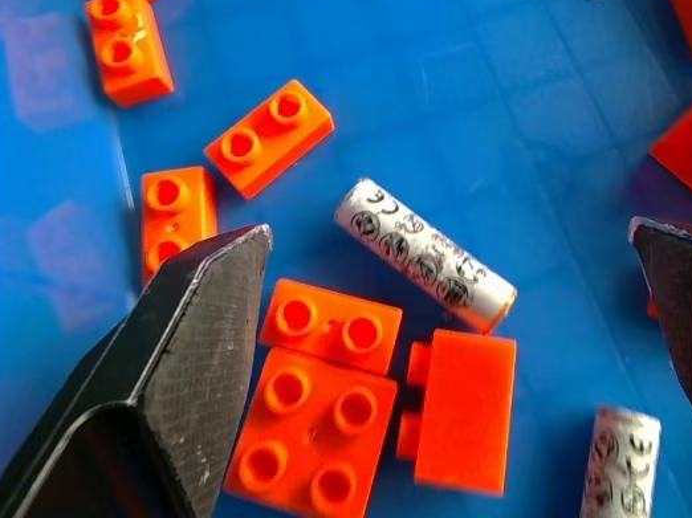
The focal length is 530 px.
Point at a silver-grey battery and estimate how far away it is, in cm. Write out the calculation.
Position in the image: (471, 292)
Endpoints: (346, 197), (504, 316)
Apparent size = √((504 - 346)² + (316 - 197)²) = 198 px
Physical size ≈ 4.8 cm
Distance = focal length · physical size / apparent size = 530 · 4.8 / 198 = 12.8 cm
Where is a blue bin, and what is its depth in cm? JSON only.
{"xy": [483, 31], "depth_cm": 16.4}
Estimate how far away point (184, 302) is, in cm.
6.8
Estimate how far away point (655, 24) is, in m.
0.165
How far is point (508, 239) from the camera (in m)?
0.144
